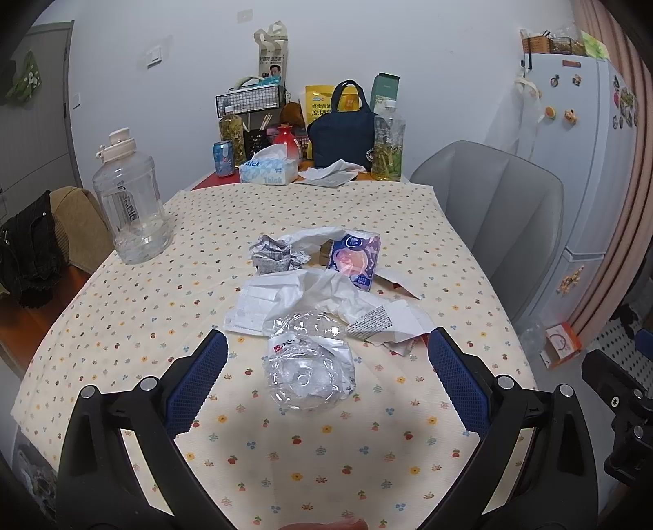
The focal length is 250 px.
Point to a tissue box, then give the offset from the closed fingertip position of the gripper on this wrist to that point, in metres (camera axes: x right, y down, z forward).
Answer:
(269,167), offset (-0.141, -0.269, 0.460)

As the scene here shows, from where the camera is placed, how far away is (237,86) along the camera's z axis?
0.782 metres

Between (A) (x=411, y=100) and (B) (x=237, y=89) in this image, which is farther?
(A) (x=411, y=100)

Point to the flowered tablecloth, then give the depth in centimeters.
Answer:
(123, 310), 25.8 centimeters

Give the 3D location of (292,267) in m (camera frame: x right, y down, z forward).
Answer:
(-0.036, 0.007, 0.270)

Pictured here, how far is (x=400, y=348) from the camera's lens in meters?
0.233

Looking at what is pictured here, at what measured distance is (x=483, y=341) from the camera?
0.230 metres

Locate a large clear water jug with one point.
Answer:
[131, 204]

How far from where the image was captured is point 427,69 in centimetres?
77.4

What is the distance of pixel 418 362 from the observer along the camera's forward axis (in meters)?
0.219

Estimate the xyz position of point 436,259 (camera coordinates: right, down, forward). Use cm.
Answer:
(16.9, -0.2, 35.7)

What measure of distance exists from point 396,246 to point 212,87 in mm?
1026

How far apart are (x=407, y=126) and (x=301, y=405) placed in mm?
1094

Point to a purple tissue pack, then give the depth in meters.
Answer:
(355,261), 0.291 meters

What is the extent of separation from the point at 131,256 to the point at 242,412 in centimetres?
34.1

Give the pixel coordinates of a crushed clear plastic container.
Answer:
(310, 367)

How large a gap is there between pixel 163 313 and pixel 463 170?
0.763 meters

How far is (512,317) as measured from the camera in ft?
1.469

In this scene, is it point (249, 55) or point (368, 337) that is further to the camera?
point (249, 55)

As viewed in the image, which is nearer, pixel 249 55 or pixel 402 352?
pixel 402 352

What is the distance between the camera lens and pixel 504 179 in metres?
0.522

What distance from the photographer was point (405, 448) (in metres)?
0.149

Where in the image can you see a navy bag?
[343,135]
